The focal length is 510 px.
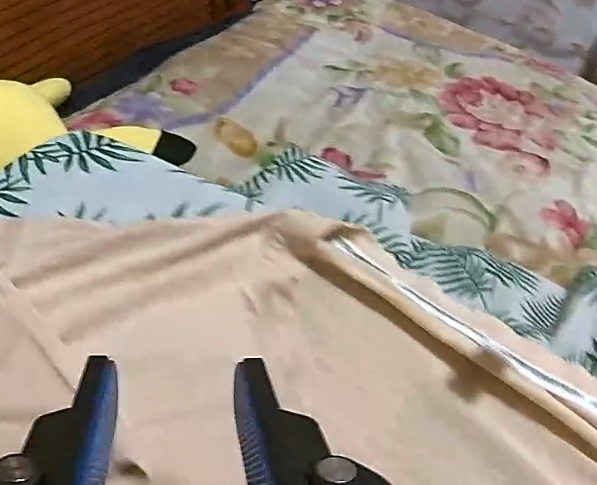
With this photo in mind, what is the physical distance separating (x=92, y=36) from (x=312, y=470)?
95.2 cm

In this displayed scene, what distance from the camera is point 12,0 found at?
2.181 feet

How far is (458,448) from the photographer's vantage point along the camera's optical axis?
0.21m

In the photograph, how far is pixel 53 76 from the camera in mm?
802

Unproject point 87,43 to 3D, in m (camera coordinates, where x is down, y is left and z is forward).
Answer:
(-0.373, 0.374, 0.845)

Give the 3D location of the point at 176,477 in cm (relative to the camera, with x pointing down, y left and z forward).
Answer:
(10.0, 4.7, 19.8)

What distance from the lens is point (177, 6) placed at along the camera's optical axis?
1021 mm

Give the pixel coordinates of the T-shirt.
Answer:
(144,307)

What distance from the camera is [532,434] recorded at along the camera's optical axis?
22.0 centimetres

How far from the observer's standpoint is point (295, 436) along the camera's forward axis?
3.56 inches

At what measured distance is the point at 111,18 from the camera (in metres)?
0.87

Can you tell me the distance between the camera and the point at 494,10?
1.56m
